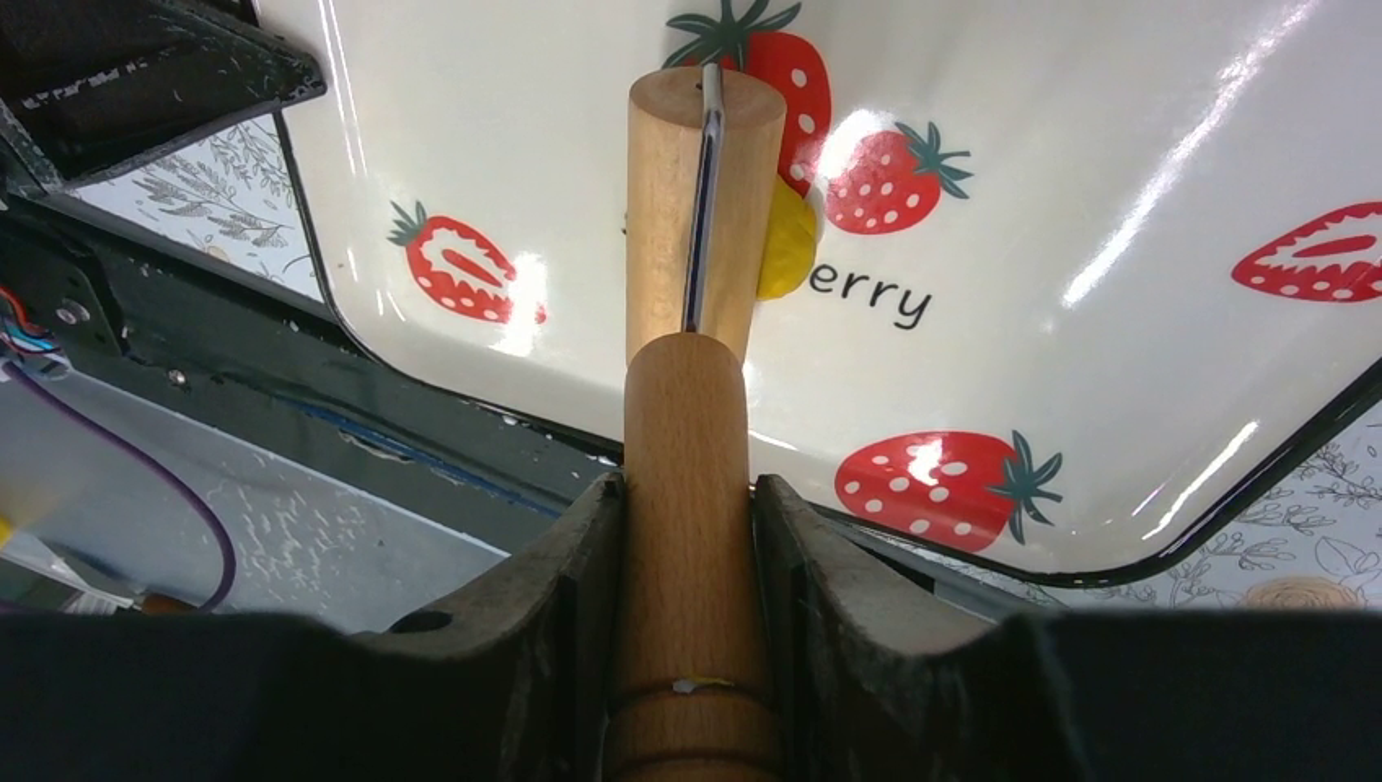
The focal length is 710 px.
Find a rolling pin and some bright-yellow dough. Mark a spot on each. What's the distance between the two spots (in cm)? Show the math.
Rolling pin: pixel (693, 724), depth ≈ 10.6 cm
Bright-yellow dough: pixel (789, 251), depth ≈ 22.3 cm
Offset in the image plane ≈ 10.0 cm
Depth offset = 22.3 - 10.6 = 11.7 cm
Total distance = √(offset in the image plane² + depth offset²) = √(10.0² + 11.7²) = 15.4 cm
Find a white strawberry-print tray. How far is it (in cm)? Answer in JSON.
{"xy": [1081, 171], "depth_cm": 19.4}
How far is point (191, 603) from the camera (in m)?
0.664
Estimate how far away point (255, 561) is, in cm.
54.7
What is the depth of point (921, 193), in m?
0.210
